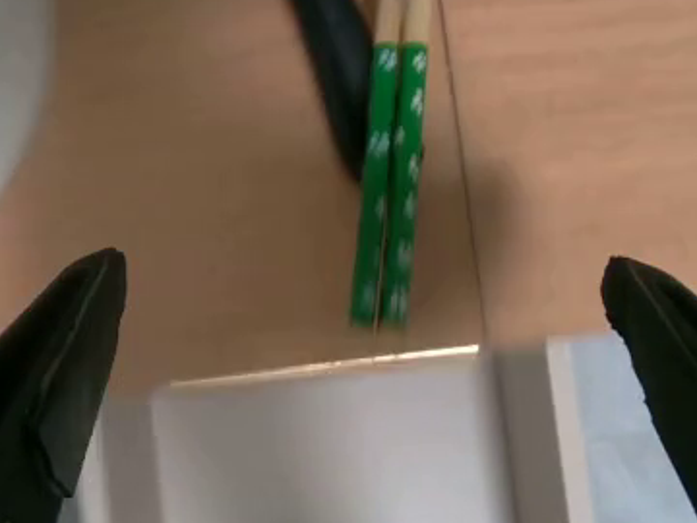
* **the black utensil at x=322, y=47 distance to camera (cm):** 18.5
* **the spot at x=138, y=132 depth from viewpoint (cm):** 17.9
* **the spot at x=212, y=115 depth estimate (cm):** 18.1
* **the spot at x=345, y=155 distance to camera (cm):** 18.3
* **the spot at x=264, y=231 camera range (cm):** 17.8
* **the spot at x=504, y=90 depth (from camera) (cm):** 18.4
